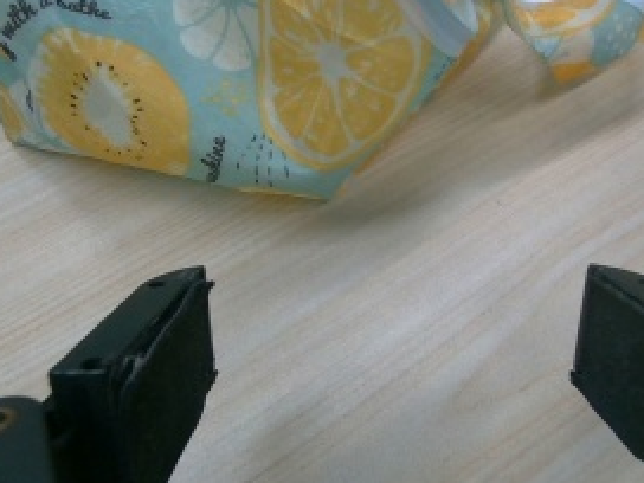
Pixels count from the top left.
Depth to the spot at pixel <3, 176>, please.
approximately 18.1 cm
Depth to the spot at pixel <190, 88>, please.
approximately 14.6 cm
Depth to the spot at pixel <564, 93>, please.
approximately 17.6 cm
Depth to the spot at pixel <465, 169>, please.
approximately 16.2 cm
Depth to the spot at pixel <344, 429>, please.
approximately 12.4 cm
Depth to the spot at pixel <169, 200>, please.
approximately 16.8 cm
